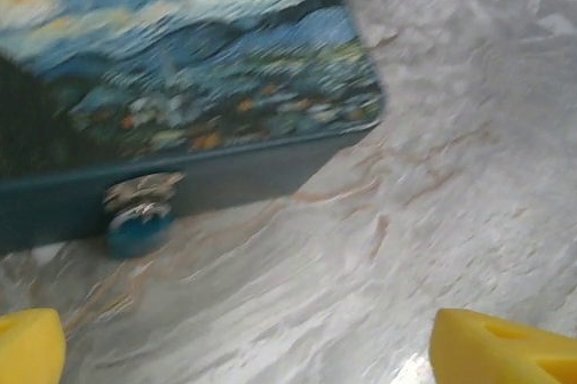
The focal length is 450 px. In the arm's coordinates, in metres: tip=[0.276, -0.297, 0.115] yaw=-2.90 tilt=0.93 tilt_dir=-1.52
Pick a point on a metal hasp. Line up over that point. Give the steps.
Metal hasp: at (137, 206)
Going straight down, the gripper lands at: (185, 358)
Error right in the picture ≈ -0.024 m
Error up in the picture ≈ 0.044 m
Picture right, in the arm's axes = (cos(yaw), sin(yaw)) = (cos(-2.90), sin(-2.90)) = (-0.971, -0.239)
Picture up, in the arm's axes = (-sin(yaw), cos(yaw)) = (0.239, -0.971)
Move = error right × picture right + error up × picture up = -0.024 × (-0.971, -0.239) + 0.044 × (0.239, -0.971) = (0.034, -0.037) m
New position = tip + move = (0.276, -0.297) + (0.034, -0.037) = (0.310, -0.334) m
Distance to move = √(0.034² + (-0.037)²) = 0.050 m
Lined up before moving (within 0.02 m)? 0.050 ≥ 0.02, so no
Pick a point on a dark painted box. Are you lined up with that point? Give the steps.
Dark painted box: at (71, 45)
Going straight down, the gripper lands at: (185, 358)
Error right in the picture ≈ -0.049 m
Error up in the picture ≈ 0.080 m
Picture right, in the arm's axes = (cos(yaw), sin(yaw)) = (cos(-2.90), sin(-2.90)) = (-0.971, -0.239)
Picture up, in the arm's axes = (-sin(yaw), cos(yaw)) = (0.239, -0.971)
Move = error right × picture right + error up × picture up = -0.049 × (-0.971, -0.239) + 0.080 × (0.239, -0.971) = (0.067, -0.066) m
New position = tip + move = (0.276, -0.297) + (0.067, -0.066) = (0.343, -0.363) m
Distance to move = √(0.067² + (-0.066)²) = 0.094 m
Lined up (within 0.02 m)? 0.094 ≥ 0.02, so no
